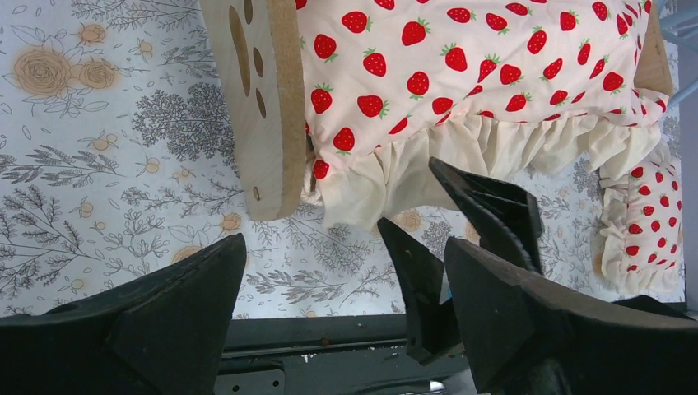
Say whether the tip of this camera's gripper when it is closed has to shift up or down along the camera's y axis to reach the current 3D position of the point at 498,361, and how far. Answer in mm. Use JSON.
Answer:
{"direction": "down", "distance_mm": 26}

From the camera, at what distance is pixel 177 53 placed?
1.176ft

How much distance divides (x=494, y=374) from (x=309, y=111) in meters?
0.210

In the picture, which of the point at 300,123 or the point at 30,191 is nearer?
the point at 300,123

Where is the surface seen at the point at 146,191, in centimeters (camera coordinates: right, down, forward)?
(-19.9, -1.0, 34.2)

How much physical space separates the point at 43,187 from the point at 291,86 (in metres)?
0.297

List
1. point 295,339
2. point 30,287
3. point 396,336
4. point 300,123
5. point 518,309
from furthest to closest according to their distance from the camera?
point 396,336 → point 295,339 → point 30,287 → point 300,123 → point 518,309

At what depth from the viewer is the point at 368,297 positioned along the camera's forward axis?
0.421 m

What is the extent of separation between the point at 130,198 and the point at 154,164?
0.040 meters

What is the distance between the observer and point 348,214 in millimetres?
300

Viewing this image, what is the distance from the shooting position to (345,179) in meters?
0.276

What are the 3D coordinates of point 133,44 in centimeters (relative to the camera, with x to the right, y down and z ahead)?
(-21.4, -15.4, 34.4)

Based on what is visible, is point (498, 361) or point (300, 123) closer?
point (498, 361)

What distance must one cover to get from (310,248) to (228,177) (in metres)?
0.118

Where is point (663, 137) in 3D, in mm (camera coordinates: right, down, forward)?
(590, -121, 659)

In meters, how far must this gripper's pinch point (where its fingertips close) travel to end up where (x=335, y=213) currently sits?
0.139

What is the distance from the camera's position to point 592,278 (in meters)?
0.565

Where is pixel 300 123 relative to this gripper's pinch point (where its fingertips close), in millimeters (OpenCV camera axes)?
(-22, -55, 17)

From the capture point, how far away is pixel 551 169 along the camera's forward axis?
41.5 centimetres

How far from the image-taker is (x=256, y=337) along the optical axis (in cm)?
37.7

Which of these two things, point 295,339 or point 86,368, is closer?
point 86,368

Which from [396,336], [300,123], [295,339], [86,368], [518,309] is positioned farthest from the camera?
[396,336]

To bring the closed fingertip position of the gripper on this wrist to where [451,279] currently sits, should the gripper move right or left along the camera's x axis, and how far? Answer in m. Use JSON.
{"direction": "right", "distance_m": 0.043}

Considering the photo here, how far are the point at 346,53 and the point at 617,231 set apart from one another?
0.541m

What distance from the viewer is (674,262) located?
1.877 feet

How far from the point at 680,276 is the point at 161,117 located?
88.2 centimetres

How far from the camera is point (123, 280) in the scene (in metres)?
0.330
